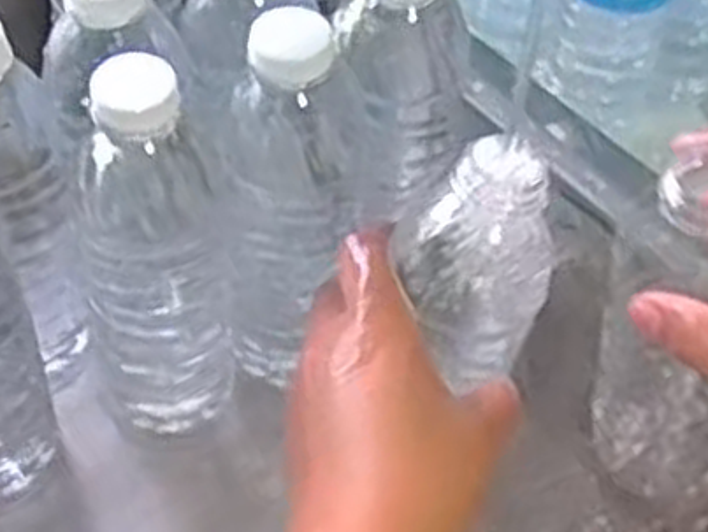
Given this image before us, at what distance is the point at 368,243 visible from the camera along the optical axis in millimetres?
465

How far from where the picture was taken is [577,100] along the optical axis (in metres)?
0.743

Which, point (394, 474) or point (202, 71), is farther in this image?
point (202, 71)

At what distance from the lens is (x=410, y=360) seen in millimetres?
434

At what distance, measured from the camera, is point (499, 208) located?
1.410 ft

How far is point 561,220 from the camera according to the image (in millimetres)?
704

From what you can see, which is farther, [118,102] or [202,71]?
[202,71]

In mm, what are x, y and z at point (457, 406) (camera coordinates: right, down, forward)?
(35, 48, 440)

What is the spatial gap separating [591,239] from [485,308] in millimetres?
267

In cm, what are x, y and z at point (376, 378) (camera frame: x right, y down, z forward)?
(0.7, 3.7, 42.6)

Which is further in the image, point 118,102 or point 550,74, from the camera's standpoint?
point 550,74

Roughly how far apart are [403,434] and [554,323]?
0.266 metres

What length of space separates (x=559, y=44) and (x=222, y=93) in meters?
0.270

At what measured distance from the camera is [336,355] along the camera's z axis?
0.443 metres

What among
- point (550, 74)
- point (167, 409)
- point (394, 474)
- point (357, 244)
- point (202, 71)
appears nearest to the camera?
point (394, 474)

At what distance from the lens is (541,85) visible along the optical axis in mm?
755

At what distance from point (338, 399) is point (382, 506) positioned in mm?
45

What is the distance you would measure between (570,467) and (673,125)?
0.280 m

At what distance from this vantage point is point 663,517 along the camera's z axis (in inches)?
22.81

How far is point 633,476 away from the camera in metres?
0.582

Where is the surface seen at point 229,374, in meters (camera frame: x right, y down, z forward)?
(-0.059, 0.052, 0.608)

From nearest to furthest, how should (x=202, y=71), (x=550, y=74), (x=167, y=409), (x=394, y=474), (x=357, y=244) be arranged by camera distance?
(x=394, y=474), (x=357, y=244), (x=202, y=71), (x=167, y=409), (x=550, y=74)

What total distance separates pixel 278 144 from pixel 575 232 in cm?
20.9
